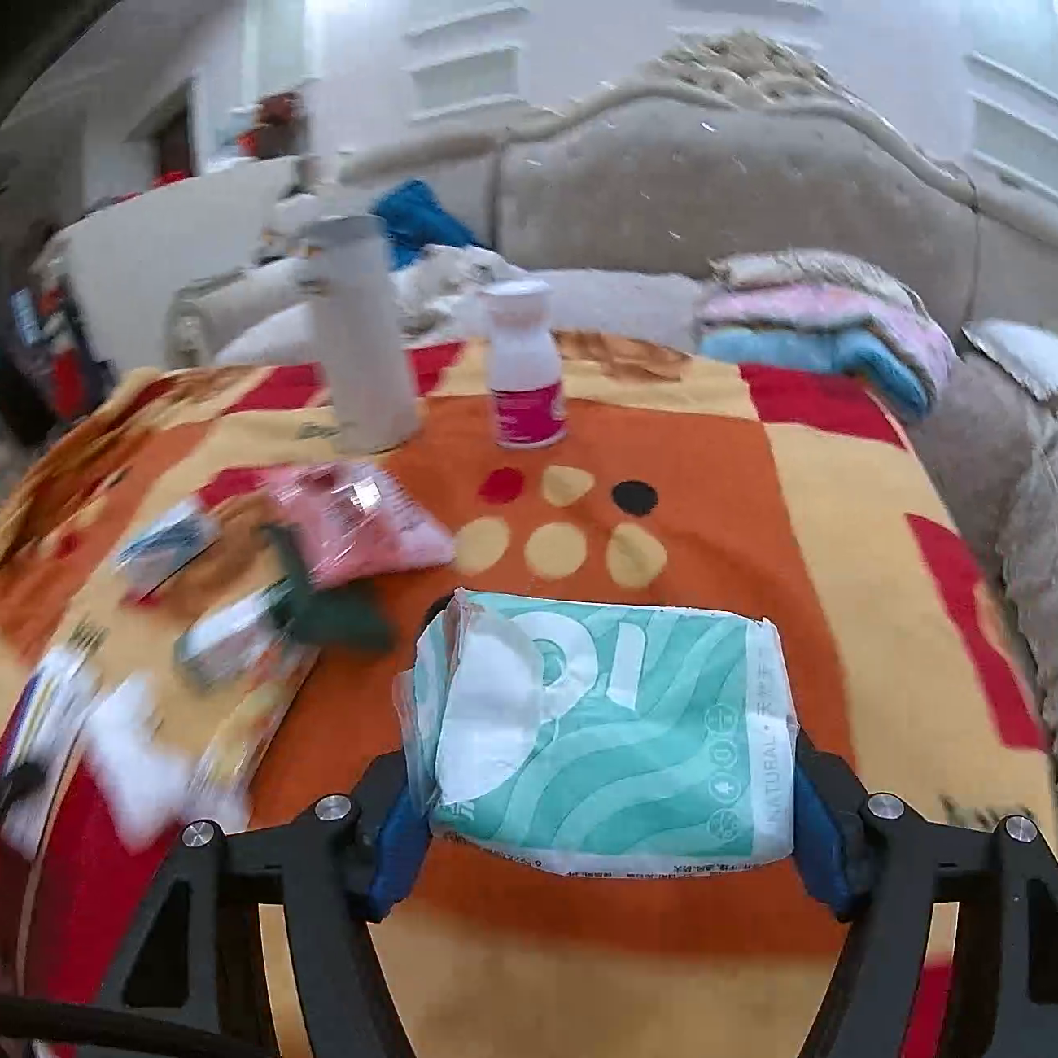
In a mirror-image copy of this picture, where would the teal tissue pack at (604, 733) be relative to the pink wrapper at (360, 520): right or left? -> left
Once the image is turned upside down by a half-turn rotation, is the teal tissue pack at (604, 733) on the right or left of the pink wrapper at (360, 520)? -> left
To slide the flask at (364, 333) toward the centre of the photo, which side of it should I push, left or right? -> left
Would a hand coming straight in from the right edge of the frame pass the flask at (364, 333)'s horizontal position before reaching the pink label at (530, 417)'s? -> no
Towing the pink wrapper at (360, 520) and the teal tissue pack at (604, 733) away from the lens together, is the pink wrapper at (360, 520) the trailing one? -> no
